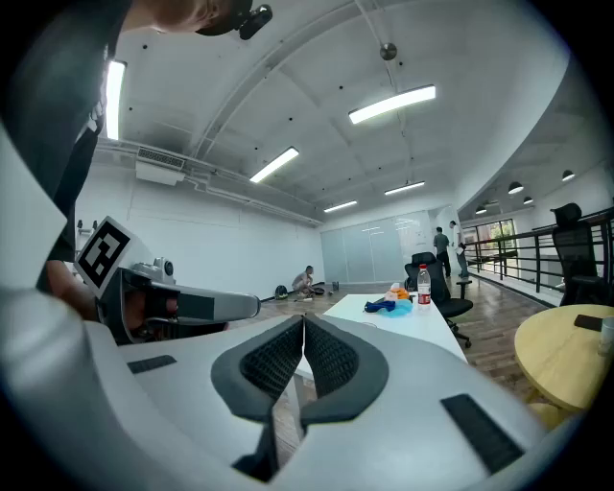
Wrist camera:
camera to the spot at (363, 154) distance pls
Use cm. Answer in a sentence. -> The spot at (363, 154) has a depth from the camera of 341 cm.
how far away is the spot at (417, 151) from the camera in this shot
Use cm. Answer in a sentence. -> The z-distance from the camera to the spot at (417, 151) is 298 cm.
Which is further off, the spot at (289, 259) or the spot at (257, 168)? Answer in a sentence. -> Of the pair the spot at (289, 259) and the spot at (257, 168), the one farther out is the spot at (289, 259).
